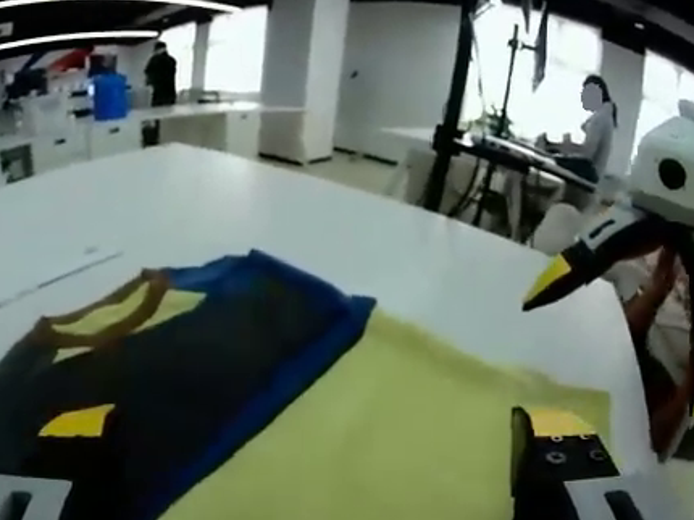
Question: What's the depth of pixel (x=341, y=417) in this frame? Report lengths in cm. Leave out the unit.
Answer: 20.2

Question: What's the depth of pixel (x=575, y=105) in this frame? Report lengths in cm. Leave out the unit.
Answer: 342.0

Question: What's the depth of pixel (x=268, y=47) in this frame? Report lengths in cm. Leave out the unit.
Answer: 390.9

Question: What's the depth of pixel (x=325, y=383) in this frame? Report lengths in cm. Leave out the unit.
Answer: 22.5

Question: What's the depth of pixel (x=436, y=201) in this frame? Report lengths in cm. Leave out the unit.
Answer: 78.6

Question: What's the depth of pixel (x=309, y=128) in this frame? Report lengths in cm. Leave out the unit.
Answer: 416.4

